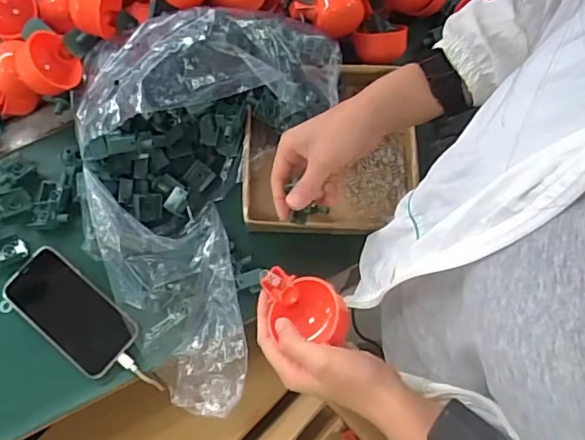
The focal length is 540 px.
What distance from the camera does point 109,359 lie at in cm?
56.5

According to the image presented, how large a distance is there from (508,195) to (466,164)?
0.05m

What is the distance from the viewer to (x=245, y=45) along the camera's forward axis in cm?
56.0

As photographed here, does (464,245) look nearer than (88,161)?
Yes

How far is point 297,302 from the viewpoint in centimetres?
46.3

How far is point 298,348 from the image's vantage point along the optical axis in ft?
1.32

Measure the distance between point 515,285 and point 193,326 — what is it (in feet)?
1.22

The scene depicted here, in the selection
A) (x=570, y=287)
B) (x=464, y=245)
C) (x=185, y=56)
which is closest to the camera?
(x=570, y=287)

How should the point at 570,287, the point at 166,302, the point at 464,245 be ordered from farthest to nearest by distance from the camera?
the point at 166,302
the point at 464,245
the point at 570,287

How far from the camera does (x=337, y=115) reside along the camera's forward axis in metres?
0.47

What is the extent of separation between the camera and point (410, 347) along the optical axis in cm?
49.0

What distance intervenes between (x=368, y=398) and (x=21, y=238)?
42.5cm

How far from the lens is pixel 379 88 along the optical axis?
46.5 centimetres

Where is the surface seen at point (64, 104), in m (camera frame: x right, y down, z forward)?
(-0.259, -0.131, 0.596)

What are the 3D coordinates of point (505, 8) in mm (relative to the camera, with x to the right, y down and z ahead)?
(178, -177, 453)

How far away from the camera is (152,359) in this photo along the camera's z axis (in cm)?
56.8

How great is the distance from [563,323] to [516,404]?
0.05 meters

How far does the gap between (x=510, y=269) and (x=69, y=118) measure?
523 millimetres

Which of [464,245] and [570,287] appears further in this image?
[464,245]

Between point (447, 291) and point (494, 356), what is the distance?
0.341 ft

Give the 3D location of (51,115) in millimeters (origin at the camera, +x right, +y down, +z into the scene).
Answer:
(-288, -124, 627)

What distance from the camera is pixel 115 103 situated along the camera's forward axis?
0.53 meters

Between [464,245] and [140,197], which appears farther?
[140,197]
